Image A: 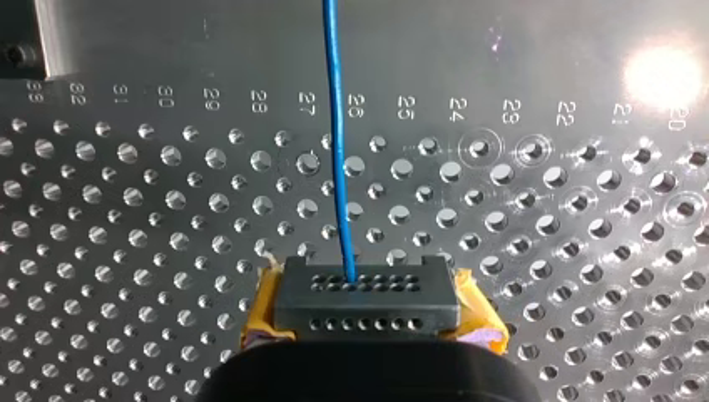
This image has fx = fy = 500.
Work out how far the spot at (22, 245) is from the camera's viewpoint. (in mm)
About 245 millimetres.

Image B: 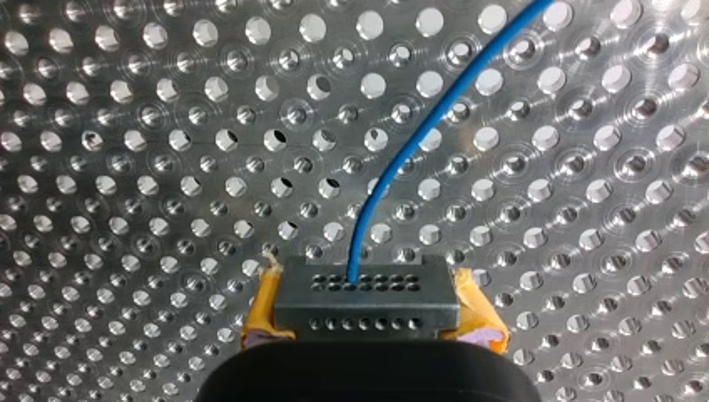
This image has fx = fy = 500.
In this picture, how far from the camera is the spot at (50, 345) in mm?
About 276 millimetres.

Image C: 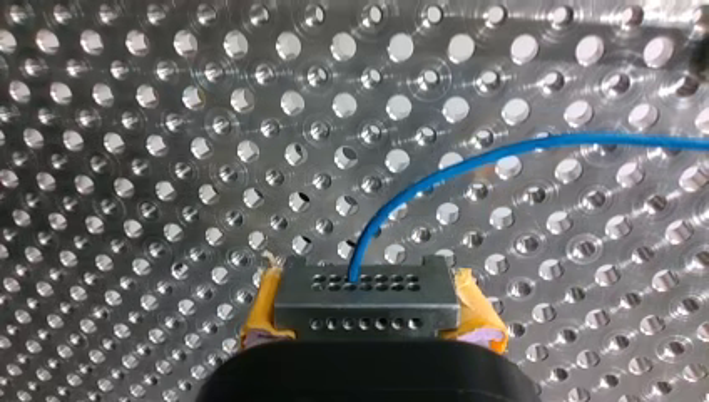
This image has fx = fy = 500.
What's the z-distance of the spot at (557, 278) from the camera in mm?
About 196 millimetres.

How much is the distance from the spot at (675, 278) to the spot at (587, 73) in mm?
About 84 millimetres.

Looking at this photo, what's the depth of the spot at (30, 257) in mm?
About 253 millimetres.

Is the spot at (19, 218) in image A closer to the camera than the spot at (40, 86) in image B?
No.

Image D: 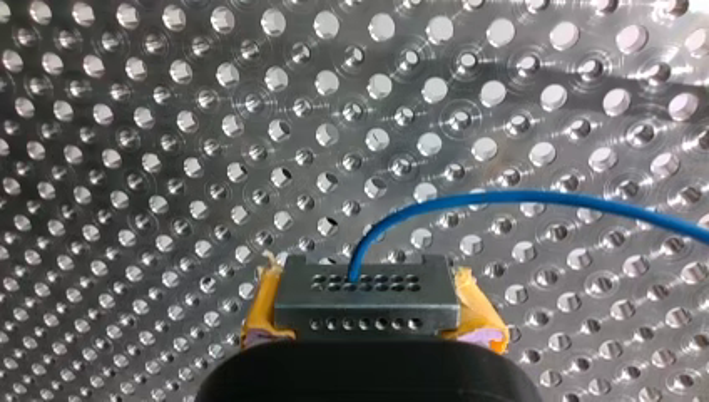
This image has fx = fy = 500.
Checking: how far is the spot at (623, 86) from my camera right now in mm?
About 166 millimetres.

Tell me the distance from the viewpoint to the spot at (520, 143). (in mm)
About 181 millimetres.

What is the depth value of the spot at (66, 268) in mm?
About 262 millimetres.

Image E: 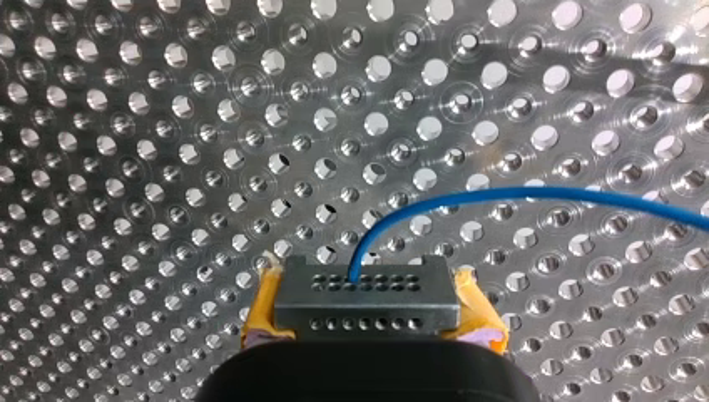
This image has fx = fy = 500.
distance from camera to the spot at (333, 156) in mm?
About 199 millimetres.

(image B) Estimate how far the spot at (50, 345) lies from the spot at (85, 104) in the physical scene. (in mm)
About 148 millimetres.

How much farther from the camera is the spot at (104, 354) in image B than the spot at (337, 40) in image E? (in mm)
91 millimetres.

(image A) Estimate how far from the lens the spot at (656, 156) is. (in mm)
About 192 millimetres.

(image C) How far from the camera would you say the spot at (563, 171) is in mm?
About 178 millimetres.

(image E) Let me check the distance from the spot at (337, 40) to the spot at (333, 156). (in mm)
About 43 millimetres.

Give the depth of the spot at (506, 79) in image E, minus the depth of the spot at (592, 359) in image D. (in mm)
-38 millimetres.

